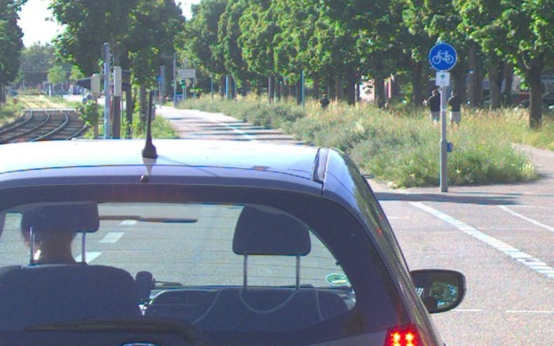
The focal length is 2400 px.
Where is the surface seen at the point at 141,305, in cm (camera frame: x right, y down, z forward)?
(-42, 40, 736)

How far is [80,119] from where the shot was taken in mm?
47477

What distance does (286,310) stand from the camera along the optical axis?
7208 millimetres

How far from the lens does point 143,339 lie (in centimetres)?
744

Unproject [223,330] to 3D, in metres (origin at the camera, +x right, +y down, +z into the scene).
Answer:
(-0.16, 0.47, 7.16)

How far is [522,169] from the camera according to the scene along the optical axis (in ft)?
178

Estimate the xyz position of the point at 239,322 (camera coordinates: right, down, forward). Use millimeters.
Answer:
(-112, 444, 7163)

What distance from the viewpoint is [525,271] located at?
27546 mm

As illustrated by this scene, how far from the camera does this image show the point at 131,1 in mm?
56637

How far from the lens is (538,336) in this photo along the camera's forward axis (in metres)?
19.1

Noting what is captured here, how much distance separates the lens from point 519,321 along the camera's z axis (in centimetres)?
2050

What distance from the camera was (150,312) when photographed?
24.3 feet
